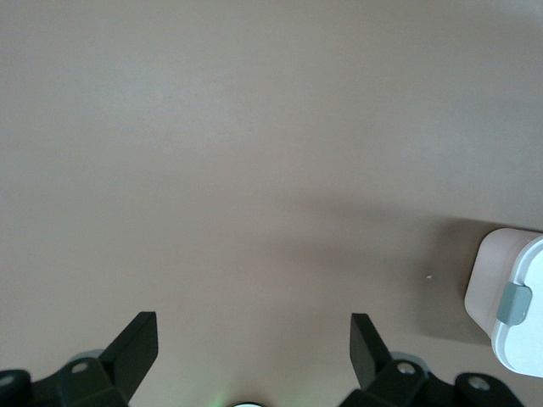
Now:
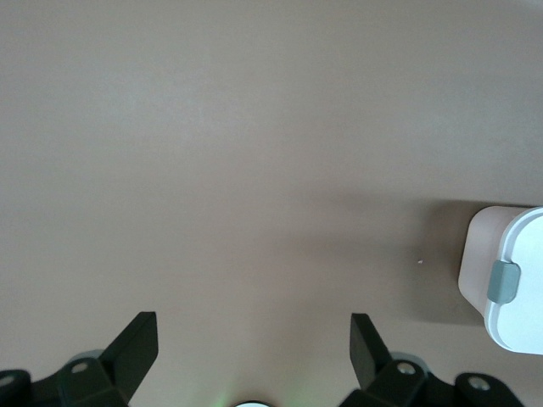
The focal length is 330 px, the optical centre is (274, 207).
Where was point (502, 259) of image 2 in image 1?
[515, 281]
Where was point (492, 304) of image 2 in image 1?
[501, 325]
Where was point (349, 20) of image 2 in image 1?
[381, 34]
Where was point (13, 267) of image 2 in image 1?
[22, 249]
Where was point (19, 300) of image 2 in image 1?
[25, 282]
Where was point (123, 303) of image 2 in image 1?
[129, 294]
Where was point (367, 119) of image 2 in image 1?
[390, 132]
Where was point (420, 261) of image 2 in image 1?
[428, 276]
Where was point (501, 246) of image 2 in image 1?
[514, 268]
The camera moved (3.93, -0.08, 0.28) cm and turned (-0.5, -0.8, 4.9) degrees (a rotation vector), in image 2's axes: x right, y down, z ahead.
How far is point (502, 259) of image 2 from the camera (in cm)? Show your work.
In image 1: (515, 281)
Lens distortion: small
Without the rotation = (515, 281) rotated by (0.5, 0.8, -4.9) degrees = (527, 258)
Shift in x = 527 - 502 = 25 px
Pixels from centre = 527 - 274 = 253 px
Depth = (focal length · move right - pixels from centre · move ahead) / shift = (330 · 3.93 - 253 · 0.28) / 25 = (1296.9 - 70.84) / 25 = 1226.06 / 25 = 49.0 cm
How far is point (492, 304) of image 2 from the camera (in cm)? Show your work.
In image 1: (501, 325)
Lens distortion: small
Without the rotation = (501, 325) rotated by (0.5, 0.8, -4.9) degrees = (516, 303)
Shift in x = 516 - 492 = 24 px
Pixels from centre = 516 - 274 = 242 px
Depth = (focal length · move right - pixels from centre · move ahead) / shift = (330 · 3.93 - 242 · 0.28) / 24 = (1296.9 - 67.76) / 24 = 1229.14 / 24 = 51.2 cm
